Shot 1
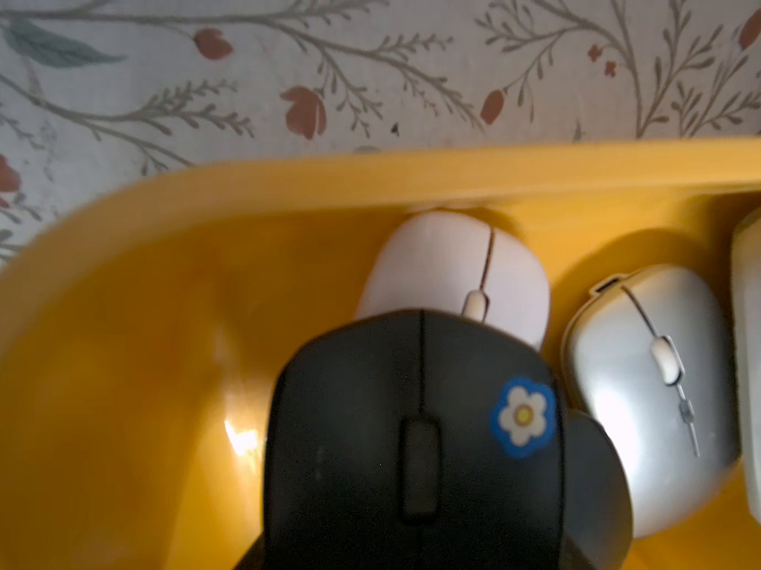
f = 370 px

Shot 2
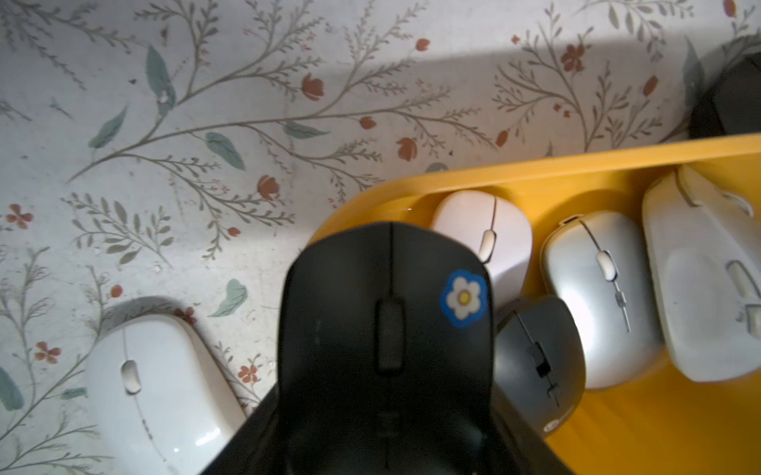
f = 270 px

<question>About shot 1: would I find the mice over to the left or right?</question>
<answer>right</answer>
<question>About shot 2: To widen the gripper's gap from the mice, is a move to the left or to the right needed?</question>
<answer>right</answer>
